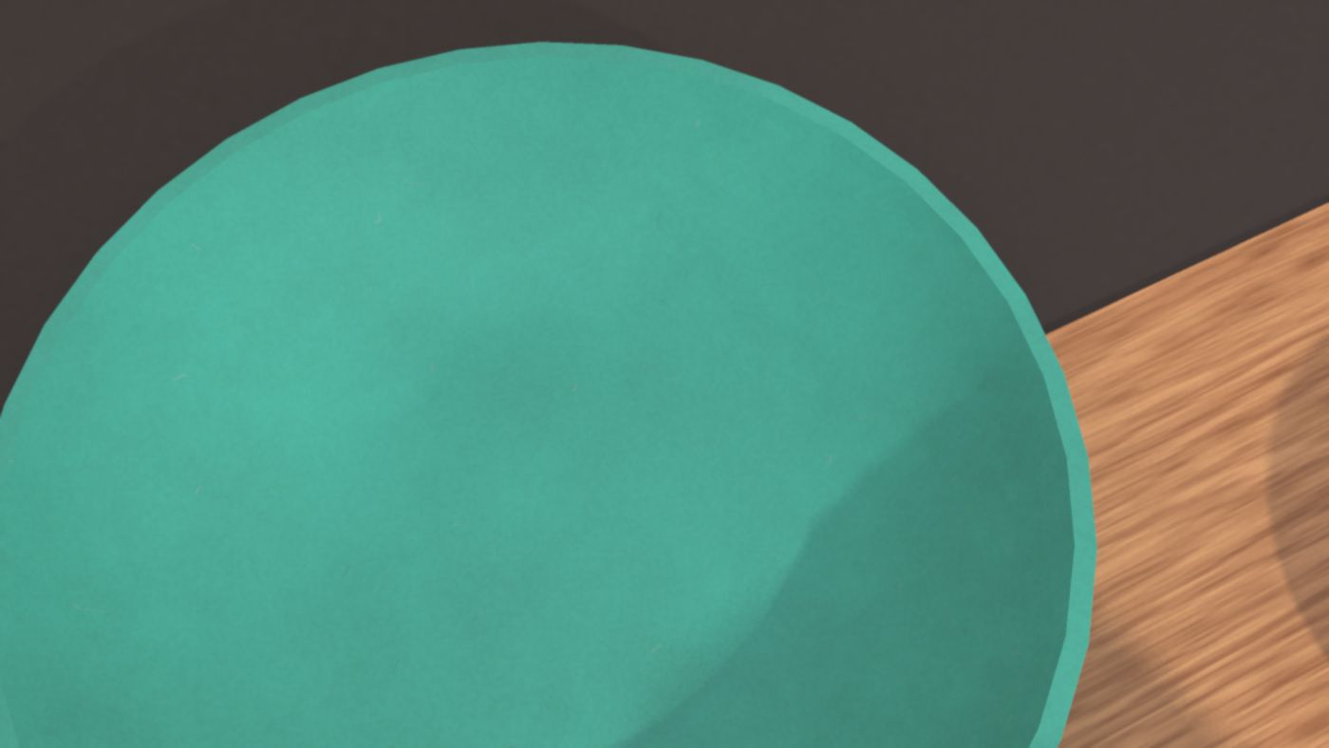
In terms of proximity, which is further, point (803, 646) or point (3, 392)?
point (3, 392)

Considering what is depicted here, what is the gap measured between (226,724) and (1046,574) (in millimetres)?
116

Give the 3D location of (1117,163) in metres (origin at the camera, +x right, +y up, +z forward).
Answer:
(0.084, 0.039, 0.248)

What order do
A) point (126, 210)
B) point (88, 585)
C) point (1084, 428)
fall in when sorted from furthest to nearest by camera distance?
1. point (126, 210)
2. point (1084, 428)
3. point (88, 585)

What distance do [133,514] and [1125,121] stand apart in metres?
0.187

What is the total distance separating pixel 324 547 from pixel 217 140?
8.8 centimetres

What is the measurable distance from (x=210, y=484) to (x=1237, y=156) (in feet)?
0.625

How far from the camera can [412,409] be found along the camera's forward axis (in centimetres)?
21.9

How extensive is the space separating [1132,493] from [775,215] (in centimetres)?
7.3

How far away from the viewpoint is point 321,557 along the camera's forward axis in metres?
0.208

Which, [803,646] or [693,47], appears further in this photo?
[693,47]

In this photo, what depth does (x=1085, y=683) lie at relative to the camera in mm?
203

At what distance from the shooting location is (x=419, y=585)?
0.675 feet

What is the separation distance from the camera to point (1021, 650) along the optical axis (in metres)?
0.180

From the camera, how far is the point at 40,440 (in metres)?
0.190

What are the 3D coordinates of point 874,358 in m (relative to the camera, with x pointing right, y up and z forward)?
(0.033, 0.002, 0.213)

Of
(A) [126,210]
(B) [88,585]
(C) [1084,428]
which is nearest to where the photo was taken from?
(B) [88,585]

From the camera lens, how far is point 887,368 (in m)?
0.211

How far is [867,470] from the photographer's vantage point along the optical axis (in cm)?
21.0

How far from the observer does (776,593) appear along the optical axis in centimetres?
20.5

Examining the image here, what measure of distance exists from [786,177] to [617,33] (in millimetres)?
64

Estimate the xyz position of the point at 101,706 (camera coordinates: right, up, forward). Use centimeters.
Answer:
(-7.6, -4.5, 18.1)
